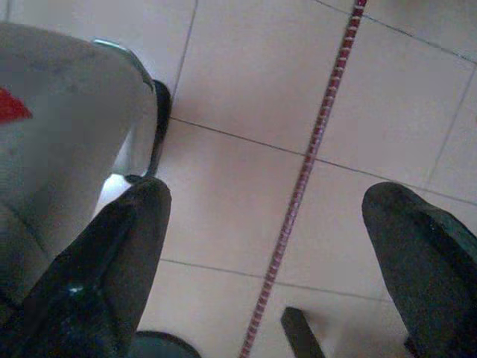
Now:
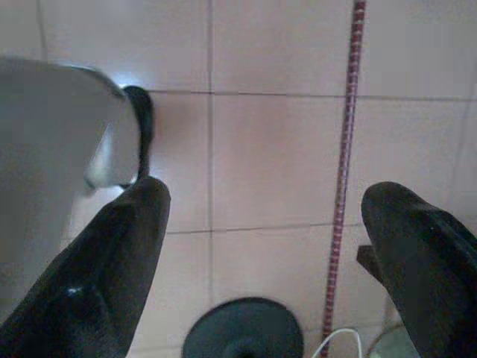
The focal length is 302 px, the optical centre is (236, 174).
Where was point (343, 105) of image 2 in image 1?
[301, 163]
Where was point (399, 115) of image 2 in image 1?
[357, 187]
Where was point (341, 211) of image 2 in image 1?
[275, 267]
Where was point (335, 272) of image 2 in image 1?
[255, 328]
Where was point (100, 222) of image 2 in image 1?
on the gripper
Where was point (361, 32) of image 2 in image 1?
[333, 98]
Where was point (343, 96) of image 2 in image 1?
[303, 154]
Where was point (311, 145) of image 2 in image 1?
[259, 193]
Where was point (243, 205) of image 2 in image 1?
[176, 235]
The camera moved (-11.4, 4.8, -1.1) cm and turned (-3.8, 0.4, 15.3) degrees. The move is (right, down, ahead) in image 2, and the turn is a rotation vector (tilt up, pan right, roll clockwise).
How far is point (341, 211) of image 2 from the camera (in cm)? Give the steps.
In image 1: (275, 267)
Lens distortion: small
Without the rotation = (275, 267) rotated by (3.8, -0.4, -15.3) degrees = (292, 233)
Shift in x = 292 - 341 = -49 px
Pixels from centre = 292 - 236 = 56 px
Depth = (focal length × move right - pixels from centre × move ahead) / shift = (302 × (-11.4) - 56 × (-1.1)) / (-49) = (-3442.8 - (-61.6)) / (-49) = -3381.2 / (-49) = 69.0 cm
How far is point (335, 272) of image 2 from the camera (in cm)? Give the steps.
In image 1: (255, 328)
Lens distortion: small
Without the rotation = (255, 328) rotated by (3.8, -0.4, -15.3) degrees = (289, 294)
Shift in x = 289 - 335 = -46 px
Pixels from centre = 289 - 236 = 53 px
Depth = (focal length × move right - pixels from centre × move ahead) / shift = (302 × (-11.4) - 53 × (-1.1)) / (-46) = (-3442.8 - (-58.3)) / (-46) = -3384.5 / (-46) = 73.6 cm
